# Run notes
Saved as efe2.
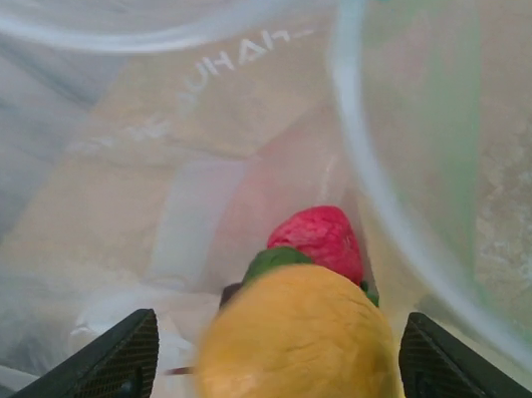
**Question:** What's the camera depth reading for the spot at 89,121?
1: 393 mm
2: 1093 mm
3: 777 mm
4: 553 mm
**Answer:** 4: 553 mm

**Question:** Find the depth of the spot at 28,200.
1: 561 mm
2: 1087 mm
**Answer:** 1: 561 mm

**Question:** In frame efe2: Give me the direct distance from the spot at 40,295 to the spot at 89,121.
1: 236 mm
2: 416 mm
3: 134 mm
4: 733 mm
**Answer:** 1: 236 mm

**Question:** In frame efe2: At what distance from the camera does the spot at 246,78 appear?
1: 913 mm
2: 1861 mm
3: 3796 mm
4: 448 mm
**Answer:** 4: 448 mm

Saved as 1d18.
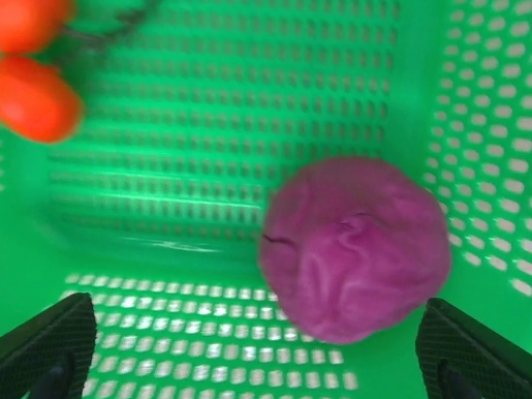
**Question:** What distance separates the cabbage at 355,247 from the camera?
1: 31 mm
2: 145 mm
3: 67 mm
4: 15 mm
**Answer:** 2: 145 mm

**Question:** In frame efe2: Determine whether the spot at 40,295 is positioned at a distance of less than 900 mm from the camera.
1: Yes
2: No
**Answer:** 1: Yes

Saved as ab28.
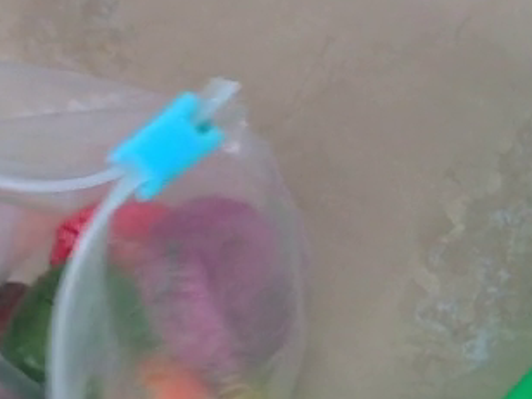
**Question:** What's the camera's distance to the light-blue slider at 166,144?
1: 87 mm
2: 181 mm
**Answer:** 1: 87 mm

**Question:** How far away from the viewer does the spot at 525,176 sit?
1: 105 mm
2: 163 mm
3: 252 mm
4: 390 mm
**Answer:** 4: 390 mm

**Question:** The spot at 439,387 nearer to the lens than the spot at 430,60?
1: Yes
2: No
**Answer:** 1: Yes

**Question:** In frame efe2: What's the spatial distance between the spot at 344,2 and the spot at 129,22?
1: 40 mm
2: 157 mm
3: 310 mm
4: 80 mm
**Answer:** 3: 310 mm

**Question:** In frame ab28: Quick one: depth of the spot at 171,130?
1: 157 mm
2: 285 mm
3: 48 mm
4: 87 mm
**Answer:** 4: 87 mm

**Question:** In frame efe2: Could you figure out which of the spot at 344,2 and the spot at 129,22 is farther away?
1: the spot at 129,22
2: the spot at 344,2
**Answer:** 1: the spot at 129,22

